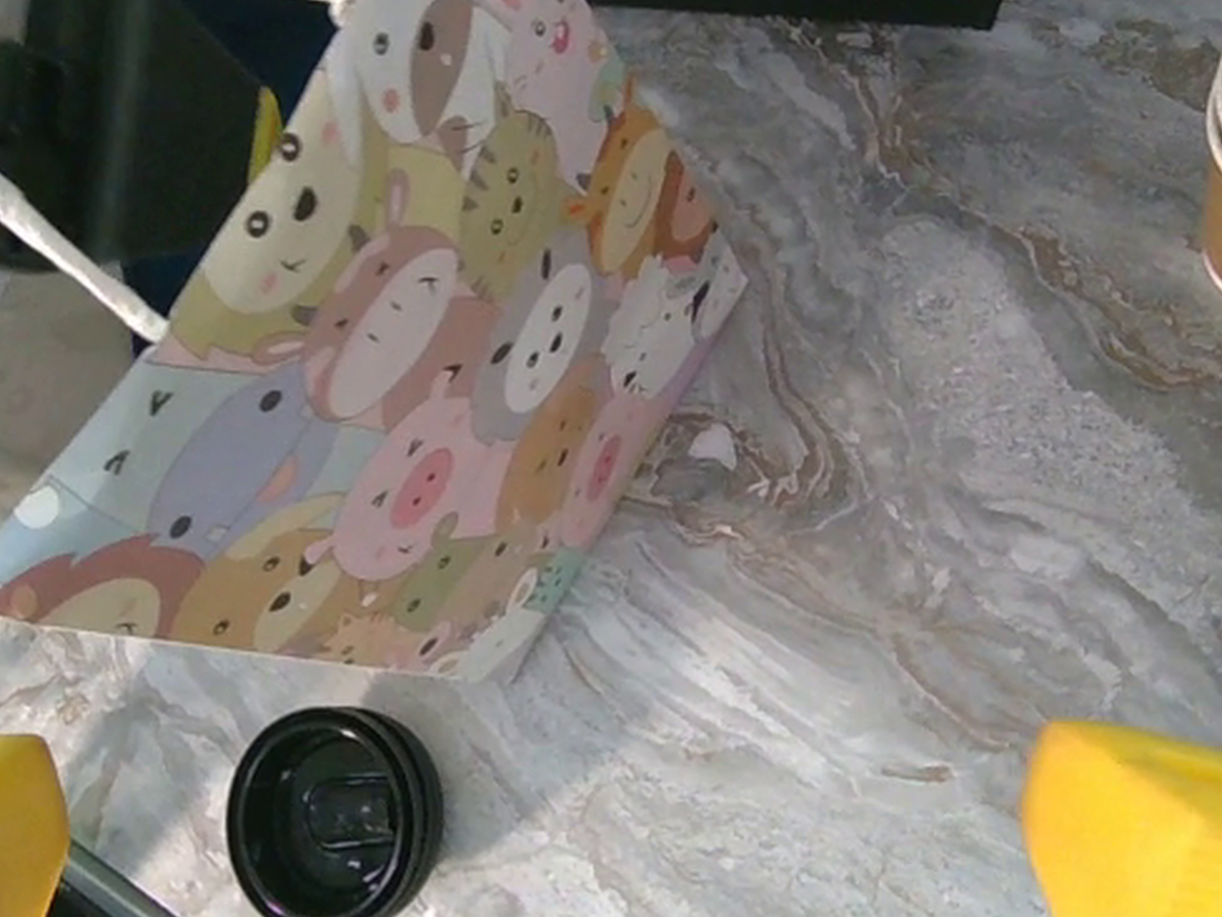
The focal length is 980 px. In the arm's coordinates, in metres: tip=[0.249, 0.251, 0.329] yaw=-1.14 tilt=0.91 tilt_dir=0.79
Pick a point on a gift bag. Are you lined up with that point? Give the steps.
Gift bag: at (394, 407)
Spot straight below the gripper: (894, 792)
Offset right in the image ≈ -0.093 m
Offset up in the image ≈ 0.098 m
Image right, in the arm's axes = (cos(yaw), sin(yaw)) = (cos(-1.14), sin(-1.14)) = (0.418, -0.909)
Image up, in the arm's axes = (-sin(yaw), cos(yaw)) = (0.909, 0.418)
Move = offset right * image right + offset up * image up = -0.093 * (0.418, -0.909) + 0.098 * (0.909, 0.418) = (0.050, 0.126) m
Goal = tip + move = (0.249, 0.251) + (0.050, 0.126) = (0.299, 0.377) m
Distance to move = sqrt(0.050^2 + 0.126^2) = 0.136 m
Lined up (within 0.02 m)? 0.136 >= 0.02, so no
